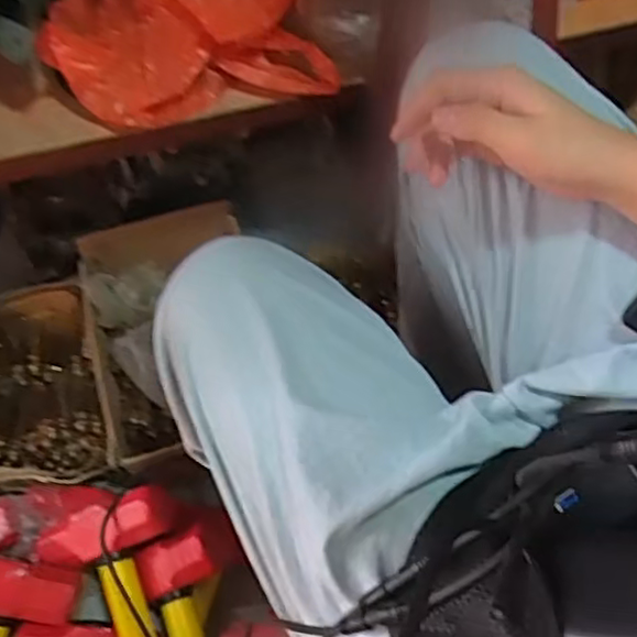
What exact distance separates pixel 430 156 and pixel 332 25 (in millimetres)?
277

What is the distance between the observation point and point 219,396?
1.507ft

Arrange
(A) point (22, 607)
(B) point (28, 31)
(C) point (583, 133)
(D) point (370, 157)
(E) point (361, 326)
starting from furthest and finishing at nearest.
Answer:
(D) point (370, 157) → (A) point (22, 607) → (B) point (28, 31) → (E) point (361, 326) → (C) point (583, 133)

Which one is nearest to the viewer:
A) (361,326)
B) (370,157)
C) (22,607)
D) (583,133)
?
(583,133)

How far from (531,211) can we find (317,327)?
154 mm

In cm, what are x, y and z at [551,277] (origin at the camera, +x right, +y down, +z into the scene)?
(14.7, -2.5, 44.9)

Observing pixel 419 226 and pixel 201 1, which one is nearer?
pixel 419 226

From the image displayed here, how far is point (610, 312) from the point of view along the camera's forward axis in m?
0.436

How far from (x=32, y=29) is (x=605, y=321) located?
1.637 ft

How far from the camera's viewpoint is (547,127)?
1.261 ft

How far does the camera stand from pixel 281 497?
424 mm

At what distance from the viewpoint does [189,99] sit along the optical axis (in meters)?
0.674

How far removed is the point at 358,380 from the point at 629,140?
0.685 ft

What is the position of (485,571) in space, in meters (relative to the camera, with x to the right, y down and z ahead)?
(0.078, 0.117, 0.331)

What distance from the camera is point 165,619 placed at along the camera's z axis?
2.361ft

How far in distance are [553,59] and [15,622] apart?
0.663 m

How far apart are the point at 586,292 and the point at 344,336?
156mm

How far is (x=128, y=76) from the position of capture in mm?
635

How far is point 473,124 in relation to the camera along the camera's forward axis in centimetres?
39.7

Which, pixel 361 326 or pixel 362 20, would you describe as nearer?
pixel 361 326

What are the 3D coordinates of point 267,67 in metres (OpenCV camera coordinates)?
(-0.046, -0.232, 0.673)

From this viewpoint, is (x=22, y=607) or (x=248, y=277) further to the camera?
(x=22, y=607)

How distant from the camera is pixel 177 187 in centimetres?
89.8
